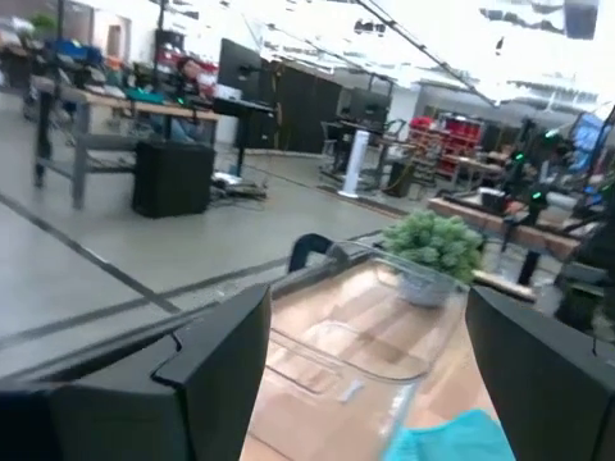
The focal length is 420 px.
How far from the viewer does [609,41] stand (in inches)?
156.21

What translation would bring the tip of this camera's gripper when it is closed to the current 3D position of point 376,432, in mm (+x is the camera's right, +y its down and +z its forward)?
(42, 157, 250)

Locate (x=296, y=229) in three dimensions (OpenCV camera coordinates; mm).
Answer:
(-93, -5, 3858)

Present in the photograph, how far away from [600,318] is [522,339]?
724 millimetres

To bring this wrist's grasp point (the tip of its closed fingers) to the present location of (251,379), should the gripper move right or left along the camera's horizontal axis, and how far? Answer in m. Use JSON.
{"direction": "left", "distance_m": 0.031}

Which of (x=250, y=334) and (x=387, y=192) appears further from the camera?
(x=387, y=192)

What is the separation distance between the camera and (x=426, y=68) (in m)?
5.05

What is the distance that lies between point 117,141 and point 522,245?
2.97 metres

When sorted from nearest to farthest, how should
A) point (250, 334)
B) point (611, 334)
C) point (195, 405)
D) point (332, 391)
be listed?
1. point (195, 405)
2. point (250, 334)
3. point (332, 391)
4. point (611, 334)

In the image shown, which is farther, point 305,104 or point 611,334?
point 305,104

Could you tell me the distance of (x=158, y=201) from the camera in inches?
131.45

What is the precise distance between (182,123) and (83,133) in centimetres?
85.3

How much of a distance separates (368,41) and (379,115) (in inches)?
36.22

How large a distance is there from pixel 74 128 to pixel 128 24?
179.2cm

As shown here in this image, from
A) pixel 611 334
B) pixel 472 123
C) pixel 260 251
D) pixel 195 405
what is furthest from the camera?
pixel 472 123

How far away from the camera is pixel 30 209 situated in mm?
3057

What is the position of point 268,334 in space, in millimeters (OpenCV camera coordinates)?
(-10, 26, 104)

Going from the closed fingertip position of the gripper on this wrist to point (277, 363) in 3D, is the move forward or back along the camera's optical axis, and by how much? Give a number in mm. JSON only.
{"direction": "forward", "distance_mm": 322}

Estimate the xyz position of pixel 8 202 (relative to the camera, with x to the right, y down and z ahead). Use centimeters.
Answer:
(-213.1, -19.6, 311.8)

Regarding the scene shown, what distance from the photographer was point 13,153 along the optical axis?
167.49 inches

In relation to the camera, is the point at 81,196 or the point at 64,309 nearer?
the point at 64,309

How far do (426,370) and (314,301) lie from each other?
182 millimetres

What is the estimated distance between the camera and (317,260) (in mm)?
732

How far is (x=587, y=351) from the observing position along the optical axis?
67 millimetres

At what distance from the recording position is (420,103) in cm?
509.8

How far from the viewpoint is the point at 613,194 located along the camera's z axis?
0.61 meters

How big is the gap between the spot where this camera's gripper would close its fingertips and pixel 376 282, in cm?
60.0
